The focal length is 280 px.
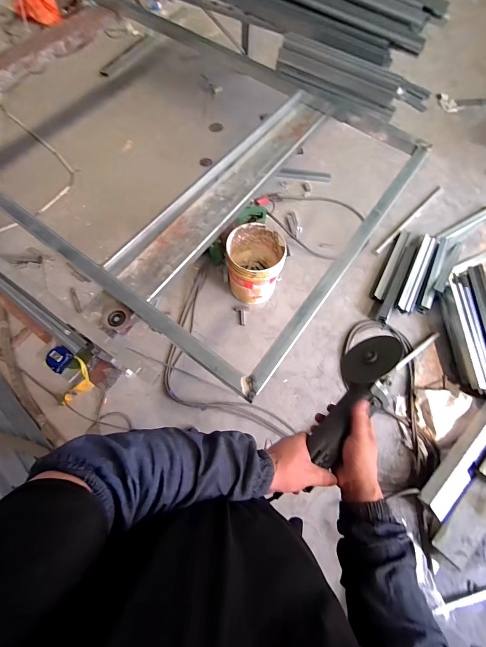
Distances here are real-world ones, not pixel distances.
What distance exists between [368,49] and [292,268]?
1.377m

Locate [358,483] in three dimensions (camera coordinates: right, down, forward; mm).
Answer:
(180, 251, 438)

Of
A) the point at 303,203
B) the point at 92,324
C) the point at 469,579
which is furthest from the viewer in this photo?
the point at 303,203

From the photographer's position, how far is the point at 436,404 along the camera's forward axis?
5.001 ft

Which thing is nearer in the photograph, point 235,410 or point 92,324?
point 92,324

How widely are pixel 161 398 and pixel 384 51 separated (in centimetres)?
235.2

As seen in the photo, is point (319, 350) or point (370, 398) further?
point (319, 350)

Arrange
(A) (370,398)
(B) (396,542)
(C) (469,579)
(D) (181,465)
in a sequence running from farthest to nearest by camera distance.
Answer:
(C) (469,579) > (A) (370,398) > (B) (396,542) > (D) (181,465)

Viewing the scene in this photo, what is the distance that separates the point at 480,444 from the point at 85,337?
1870 mm

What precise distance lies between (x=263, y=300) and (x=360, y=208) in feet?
3.647

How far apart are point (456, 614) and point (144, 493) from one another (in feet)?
6.120

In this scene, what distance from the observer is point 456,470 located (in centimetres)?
140.2

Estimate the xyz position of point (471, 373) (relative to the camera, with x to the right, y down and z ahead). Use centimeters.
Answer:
(130.6, 28.5, 160.1)

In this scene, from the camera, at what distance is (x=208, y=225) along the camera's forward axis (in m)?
1.093

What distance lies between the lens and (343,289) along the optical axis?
6.192 feet

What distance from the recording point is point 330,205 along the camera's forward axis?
86.43 inches

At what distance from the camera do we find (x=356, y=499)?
17.07 inches

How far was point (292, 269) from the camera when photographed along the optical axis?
196.8 centimetres

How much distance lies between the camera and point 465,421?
149.0 centimetres

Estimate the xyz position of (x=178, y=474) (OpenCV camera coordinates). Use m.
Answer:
(-0.077, 0.180, 0.335)

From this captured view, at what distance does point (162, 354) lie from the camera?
1.629 metres

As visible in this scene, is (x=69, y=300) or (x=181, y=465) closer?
(x=181, y=465)

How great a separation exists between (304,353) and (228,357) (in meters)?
0.451
